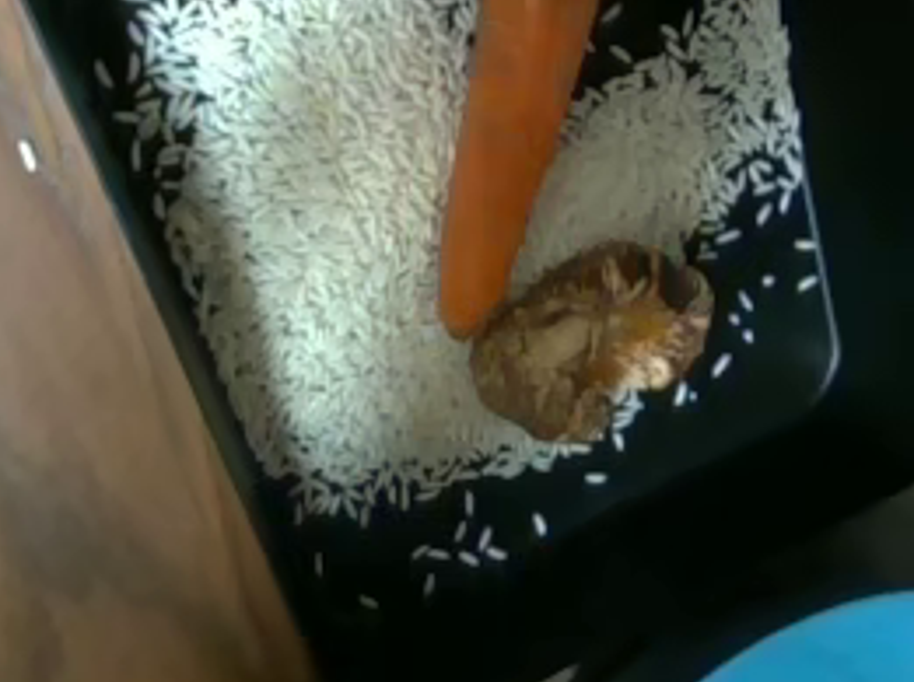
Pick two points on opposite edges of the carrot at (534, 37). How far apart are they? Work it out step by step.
Actual span ≈ 2.3 cm
Opposite edges: (480, 29), (584, 46)
Apparent span = sqrt((584 - 480)^2 + (46 - 29)^2) = 105 px
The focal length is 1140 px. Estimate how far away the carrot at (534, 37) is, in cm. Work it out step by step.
Distance from the camera = focal length * actual span / apparent span = 1140 * 2.3 / 105 = 25.0 cm
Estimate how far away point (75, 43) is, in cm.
24.1
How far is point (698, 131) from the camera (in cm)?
29.3
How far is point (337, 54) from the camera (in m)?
0.26
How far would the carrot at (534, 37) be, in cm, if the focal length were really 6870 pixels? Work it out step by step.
Distance from the camera = focal length * actual span / apparent span = 6870 * 2.3 / 105 = 150.5 cm
